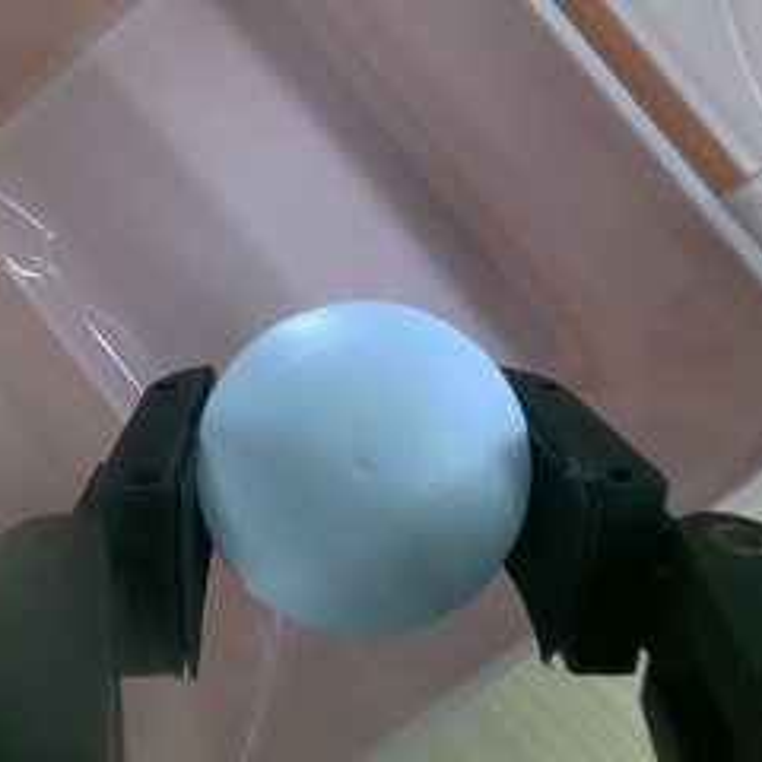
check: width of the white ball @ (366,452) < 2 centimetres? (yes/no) No.
